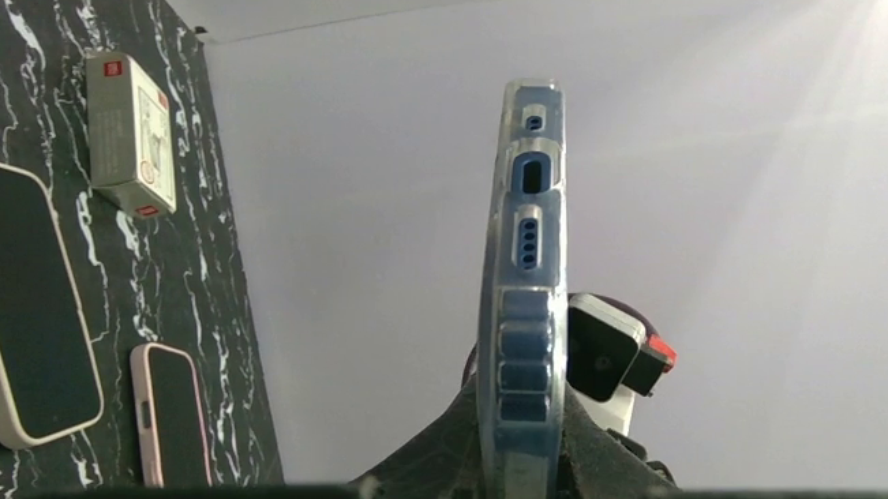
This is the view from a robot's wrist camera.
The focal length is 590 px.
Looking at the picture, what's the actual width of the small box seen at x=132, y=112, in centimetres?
Maybe 6.1 cm.
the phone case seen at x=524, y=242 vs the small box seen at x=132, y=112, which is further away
The small box is more distant.
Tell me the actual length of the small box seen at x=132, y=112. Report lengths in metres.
Approximately 0.123 m.
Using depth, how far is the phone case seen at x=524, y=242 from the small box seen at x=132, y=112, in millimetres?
Roughly 473 mm in a straight line.
